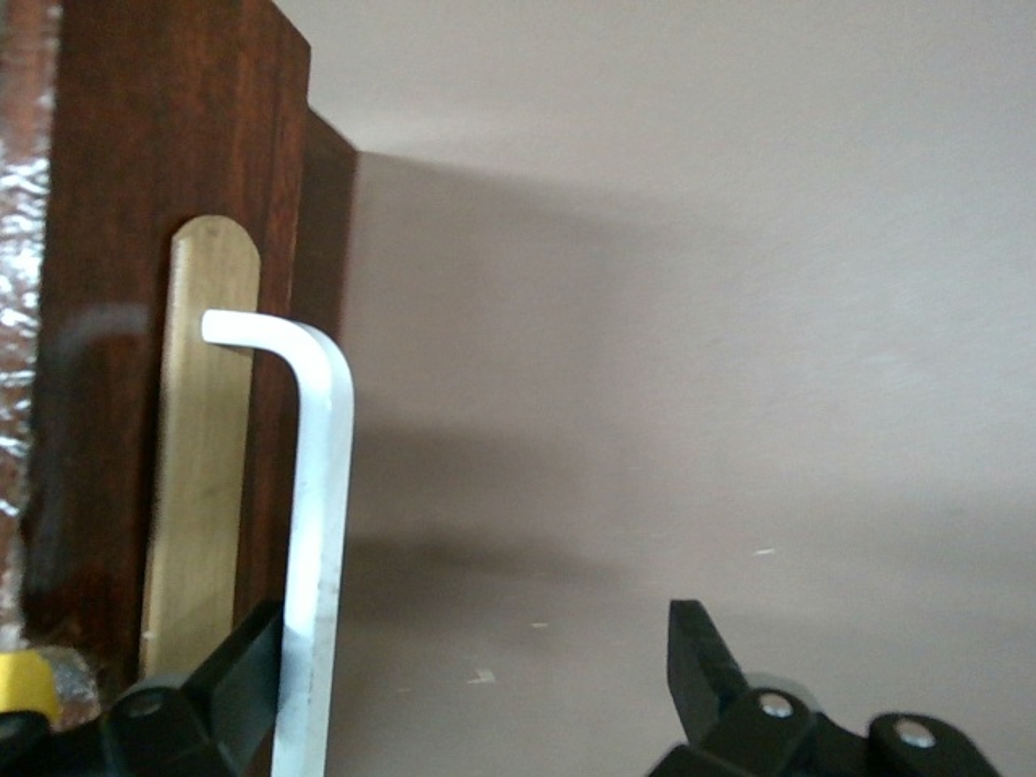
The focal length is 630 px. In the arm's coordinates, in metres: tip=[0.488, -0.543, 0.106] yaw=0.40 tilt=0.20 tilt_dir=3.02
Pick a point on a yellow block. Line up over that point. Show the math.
Yellow block: pixel (29, 670)
Going straight down, the gripper lands at: (544, 538)
Offset right in the image ≈ -0.073 m
Offset up in the image ≈ 0.011 m (measured in the arm's xy plane; from this camera angle, the point appears below the landing spot)
Image right, in the arm's axes = (cos(yaw), sin(yaw)) = (cos(0.40), sin(0.40)) = (0.921, 0.389)
Image up, in the arm's axes = (-sin(yaw), cos(yaw)) = (-0.389, 0.921)
Move = offset right × image right + offset up × image up = -0.073 × (0.921, 0.389) + 0.011 × (-0.389, 0.921) = (-0.072, -0.018) m
Goal = tip + move = (0.488, -0.543) + (-0.072, -0.018) = (0.416, -0.561) m
Length of the move = √((-0.072)² + (-0.018)²) = 0.074 m
Lined up before moving (within 0.02 m)? 0.074 ≥ 0.02, so no
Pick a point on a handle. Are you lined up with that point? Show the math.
Handle: pixel (318, 365)
Going straight down, the gripper lands at: (544, 538)
Offset right in the image ≈ -0.029 m
Offset up in the image ≈ 0.069 m
Image right, in the arm's axes = (cos(yaw), sin(yaw)) = (cos(0.40), sin(0.40)) = (0.921, 0.389)
Image up, in the arm's axes = (-sin(yaw), cos(yaw)) = (-0.389, 0.921)
Move = offset right × image right + offset up × image up = -0.029 × (0.921, 0.389) + 0.069 × (-0.389, 0.921) = (-0.054, 0.052) m
Goal = tip + move = (0.488, -0.543) + (-0.054, 0.052) = (0.434, -0.491) m
Length of the move = √((-0.054)² + 0.052²) = 0.075 m
Lined up (within 0.02 m)? 0.075 ≥ 0.02, so no
